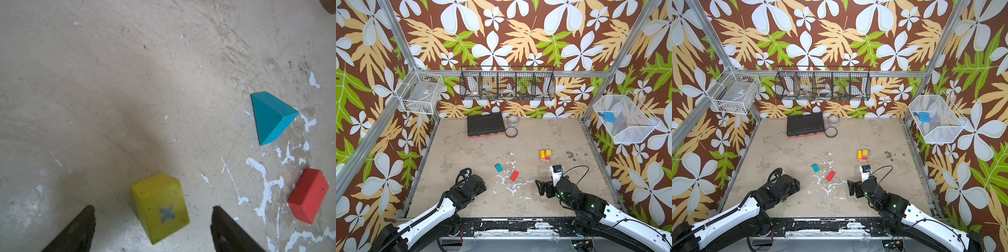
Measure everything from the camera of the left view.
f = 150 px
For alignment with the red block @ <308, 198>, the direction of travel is right.
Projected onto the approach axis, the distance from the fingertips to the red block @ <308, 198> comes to 0.061 m.
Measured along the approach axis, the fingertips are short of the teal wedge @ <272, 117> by 0.083 m.
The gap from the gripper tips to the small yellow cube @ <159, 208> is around 0.007 m.
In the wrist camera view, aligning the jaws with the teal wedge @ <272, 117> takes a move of 0.128 m to the right and 0.030 m up.
